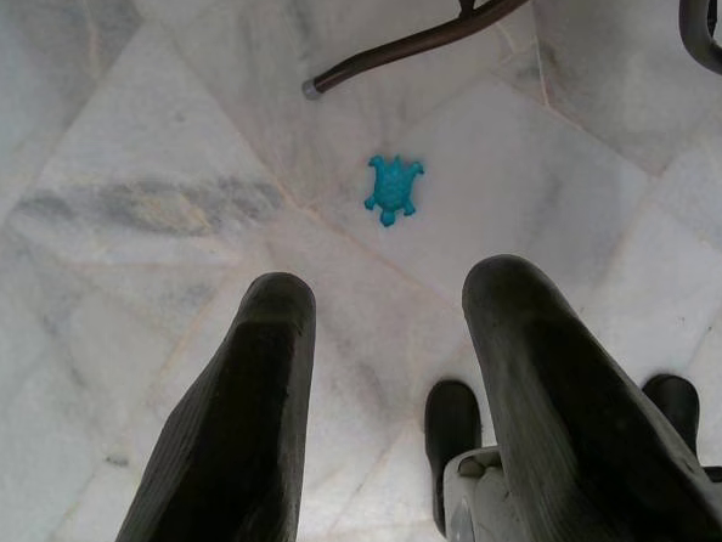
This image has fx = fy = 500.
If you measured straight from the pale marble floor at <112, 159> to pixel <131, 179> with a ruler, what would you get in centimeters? 4 centimetres
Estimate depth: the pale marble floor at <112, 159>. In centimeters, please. 69 centimetres
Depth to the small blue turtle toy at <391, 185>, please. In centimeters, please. 65 centimetres
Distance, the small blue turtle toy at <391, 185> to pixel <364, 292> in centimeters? 14 centimetres
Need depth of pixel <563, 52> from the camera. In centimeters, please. 66 centimetres
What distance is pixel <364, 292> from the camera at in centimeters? 66 centimetres
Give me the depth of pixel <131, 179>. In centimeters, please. 69 centimetres
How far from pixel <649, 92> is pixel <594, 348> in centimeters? 70 centimetres
